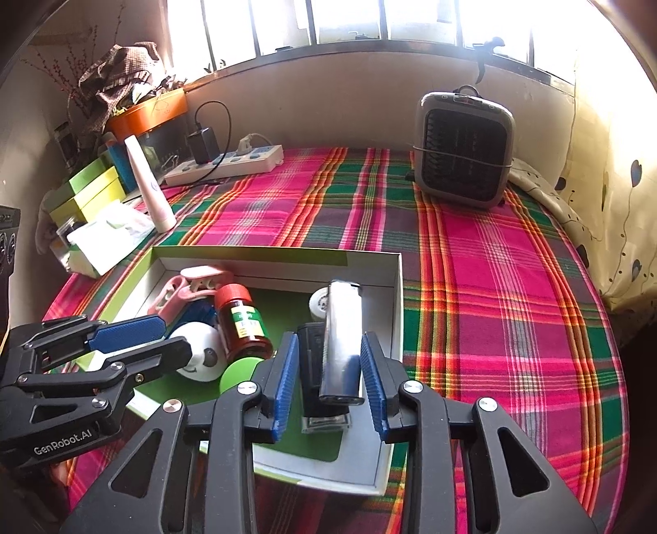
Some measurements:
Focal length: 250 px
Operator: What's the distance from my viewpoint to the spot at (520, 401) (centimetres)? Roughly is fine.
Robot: Around 11 centimetres.
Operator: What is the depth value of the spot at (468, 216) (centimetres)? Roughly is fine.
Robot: I'd estimate 26 centimetres.
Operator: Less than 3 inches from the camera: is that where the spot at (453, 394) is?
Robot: No
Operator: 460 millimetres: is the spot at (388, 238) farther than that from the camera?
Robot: No
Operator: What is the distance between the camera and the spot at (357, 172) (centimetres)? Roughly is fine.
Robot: Close to 35 centimetres.
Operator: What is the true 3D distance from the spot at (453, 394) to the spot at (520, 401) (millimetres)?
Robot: That's roughly 53 millimetres.
